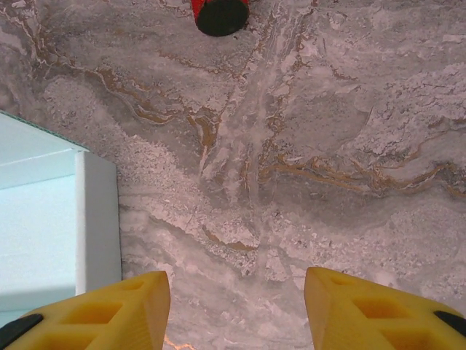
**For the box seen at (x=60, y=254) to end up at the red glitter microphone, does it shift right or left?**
right

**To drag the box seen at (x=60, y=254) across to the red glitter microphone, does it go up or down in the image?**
up

